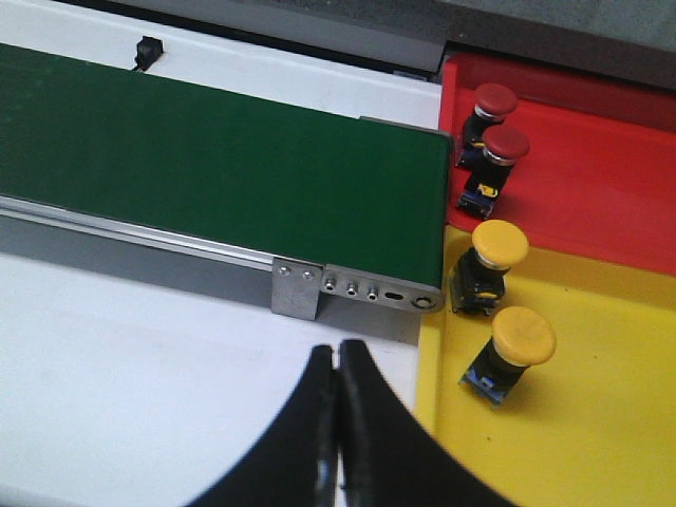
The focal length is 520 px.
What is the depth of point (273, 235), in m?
0.34
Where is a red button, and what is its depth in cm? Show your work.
Pixel: (496, 99)
Endpoints: (476, 99), (517, 99)
Size in pixels = 517 - 476 = 41 px
Actual size ≈ 3.4 cm
Depth = focal length * actual size / size in pixels = 520 * 3.4 / 41 = 43.1 cm
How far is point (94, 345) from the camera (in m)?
0.35
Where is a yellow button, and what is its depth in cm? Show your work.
Pixel: (524, 338)
Endpoints: (493, 336), (555, 336)
Size in pixels = 555 - 493 = 62 px
Actual size ≈ 3.6 cm
Depth = focal length * actual size / size in pixels = 520 * 3.6 / 62 = 30.2 cm
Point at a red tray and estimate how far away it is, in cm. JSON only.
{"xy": [589, 190], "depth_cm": 49.4}
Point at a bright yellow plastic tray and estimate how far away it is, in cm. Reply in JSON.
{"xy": [583, 432], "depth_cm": 35.0}
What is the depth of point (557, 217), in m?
0.47
